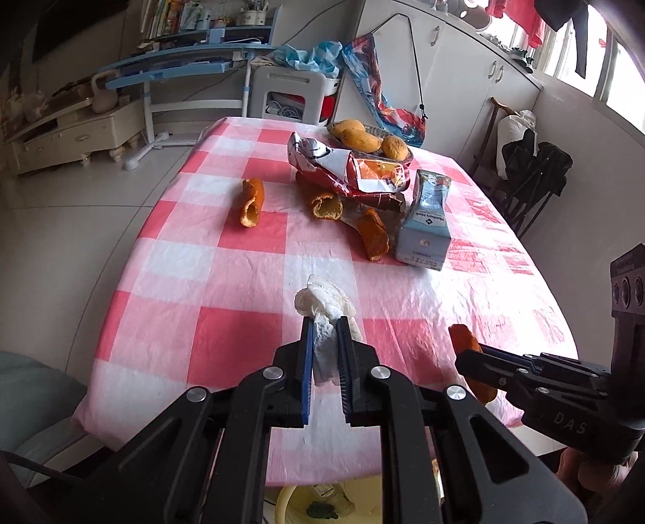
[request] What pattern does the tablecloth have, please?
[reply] Red and white checks
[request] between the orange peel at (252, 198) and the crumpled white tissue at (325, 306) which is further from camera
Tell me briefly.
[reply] It would be the orange peel.
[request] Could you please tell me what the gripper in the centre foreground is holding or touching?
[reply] It is holding a crumpled white tissue between its jaws.
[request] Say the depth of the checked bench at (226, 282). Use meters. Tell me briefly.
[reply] 0.167 metres from the camera.
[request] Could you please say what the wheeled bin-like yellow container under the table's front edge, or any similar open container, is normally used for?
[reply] An open container like that is normally used for holding things such as rubbish.
